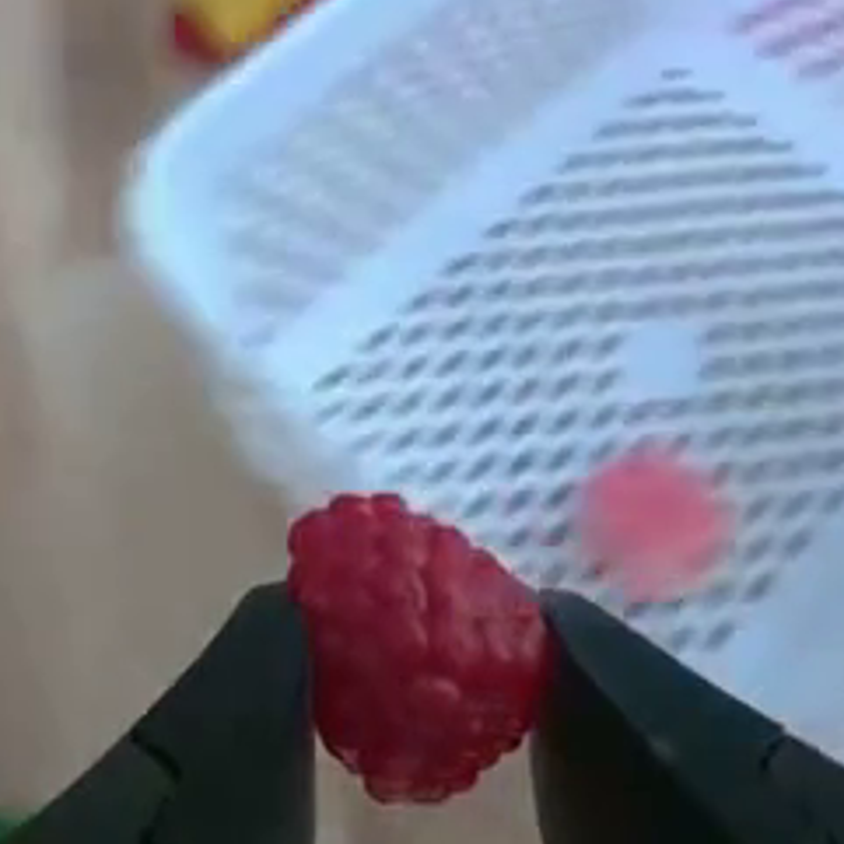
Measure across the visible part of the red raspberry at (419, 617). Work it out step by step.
Actual span ≈ 2.7 cm
Opposite edges: (395, 496), (454, 792)
Span in the image = √((454 - 395)² + (792 - 496)²) = 302 px
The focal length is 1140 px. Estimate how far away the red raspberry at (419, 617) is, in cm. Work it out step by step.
Depth = focal length × actual span / span in the image = 1140 × 2.7 / 302 = 10.2 cm
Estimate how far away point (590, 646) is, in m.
0.090
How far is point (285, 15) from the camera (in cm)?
29.1
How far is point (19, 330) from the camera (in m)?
0.268
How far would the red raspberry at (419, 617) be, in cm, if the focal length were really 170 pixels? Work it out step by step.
Depth = focal length × actual span / span in the image = 170 × 2.7 / 302 = 1.5 cm
